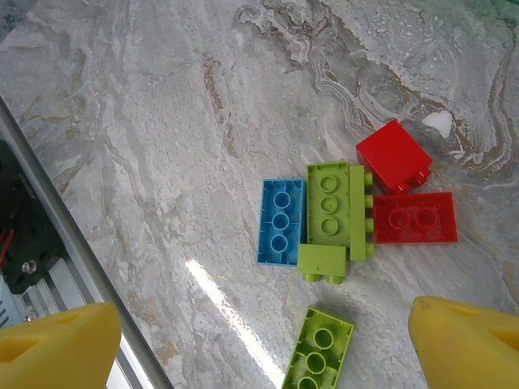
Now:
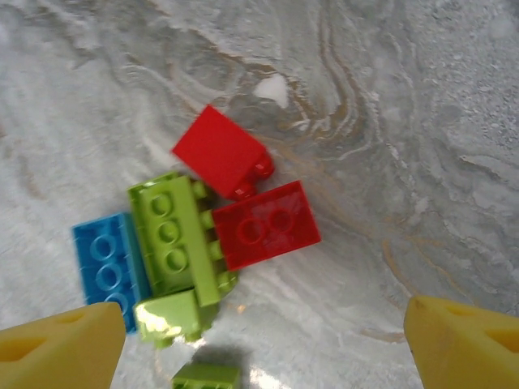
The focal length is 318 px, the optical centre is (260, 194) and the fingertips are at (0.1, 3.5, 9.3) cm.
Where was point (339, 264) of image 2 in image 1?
[460, 270]
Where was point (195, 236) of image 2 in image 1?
[359, 209]
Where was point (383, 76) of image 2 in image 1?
out of view
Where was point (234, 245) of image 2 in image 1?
[384, 226]
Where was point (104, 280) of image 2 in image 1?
[276, 223]
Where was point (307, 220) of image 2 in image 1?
[450, 224]
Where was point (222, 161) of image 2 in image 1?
[394, 162]
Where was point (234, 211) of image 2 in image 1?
[390, 201]
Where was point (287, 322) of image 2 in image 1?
[402, 300]
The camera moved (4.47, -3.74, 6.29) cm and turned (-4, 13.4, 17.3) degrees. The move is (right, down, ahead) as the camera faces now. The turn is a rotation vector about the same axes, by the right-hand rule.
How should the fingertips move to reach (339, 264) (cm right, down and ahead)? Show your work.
Match in image 1: (460, 270)
Lens distortion: small
Corrected for the turn = (460, 270) rotated by (4, -13.4, -17.3) degrees = (376, 195)
Parallax in y = 195 - 264 = -69 px
Pixels from centre = 195 - 194 = 1 px
Depth = (focal length * move down - pixels from centre * move ahead) / parallax = (318 * (-3.74) - 1 * 6.29) / (-69) = (-1189.32 - 6.29) / (-69) = -1195.61 / (-69) = 17.3 cm
Right of the camera = (x - centre x) * depth / focal length = (339 - 260) * 17.3 / 318 = 4.3 cm
Down from the camera = (y - centre y) * depth / focal length = (264 - 194) * 17.3 / 318 = 3.8 cm
Offset = (right, down, depth) - fingertips = (4.3, 3.8, 17.3) - (0.1, 3.5, 9.3) = (4.2, 0.3, 8.0) cm
Between the fingers? no
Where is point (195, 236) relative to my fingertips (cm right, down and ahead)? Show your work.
Match in image 1: (359, 209)
Lens distortion: small
Corrected for the turn = (359, 209) rotated by (4, -13.4, -17.3) degrees = (279, 169)
Parallax in x = 279 - 195 = 84 px
Pixels from centre = 279 - 260 = 19 px
Depth = (focal length * move right - pixels from centre * move ahead) / parallax = (318 * 4.47 - 19 * 6.29) / 84 = (1421.46 - 119.51) / 84 = 1301.95 / 84 = 15.5 cm
Right of the camera = (x - centre x) * depth / focal length = (195 - 260) * 15.5 / 318 = -3.2 cm
Down from the camera = (y - centre y) * depth / focal length = (236 - 194) * 15.5 / 318 = 2.0 cm
Offset = (right, down, depth) - fingertips = (-3.2, 2.0, 15.5) - (0.1, 3.5, 9.3) = (-3.3, -1.5, 6.2) cm
Between the fingers? no
